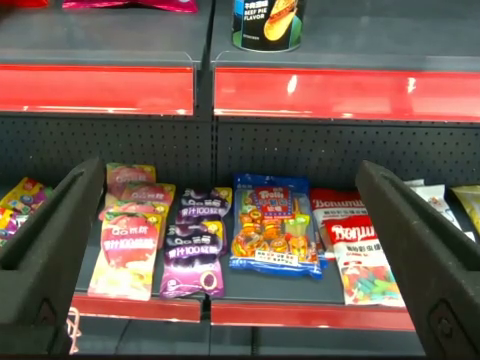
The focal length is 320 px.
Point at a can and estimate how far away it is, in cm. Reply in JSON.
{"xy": [266, 19], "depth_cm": 27.0}
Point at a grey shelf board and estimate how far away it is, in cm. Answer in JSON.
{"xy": [438, 35], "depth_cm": 31.1}
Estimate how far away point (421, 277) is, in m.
0.088
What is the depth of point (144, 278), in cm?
56.5
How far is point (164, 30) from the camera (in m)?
0.334
